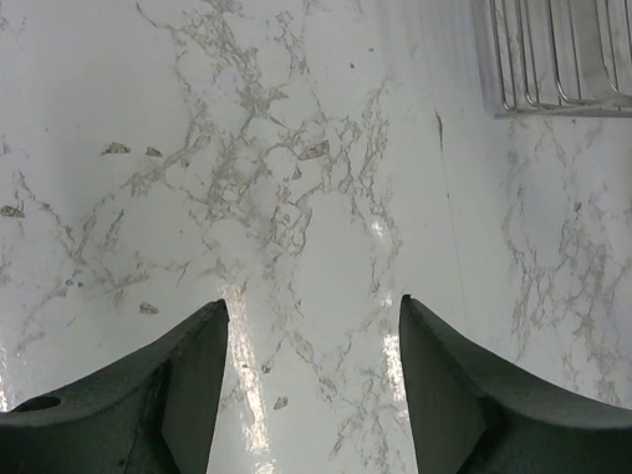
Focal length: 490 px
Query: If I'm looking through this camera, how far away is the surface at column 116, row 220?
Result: 272 millimetres
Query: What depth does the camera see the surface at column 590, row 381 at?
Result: 460 millimetres
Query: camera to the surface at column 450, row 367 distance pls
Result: 91 millimetres
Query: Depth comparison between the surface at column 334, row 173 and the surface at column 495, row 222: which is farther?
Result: the surface at column 495, row 222
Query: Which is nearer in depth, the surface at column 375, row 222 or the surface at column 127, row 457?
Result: the surface at column 127, row 457
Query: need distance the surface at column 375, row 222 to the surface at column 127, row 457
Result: 294 millimetres
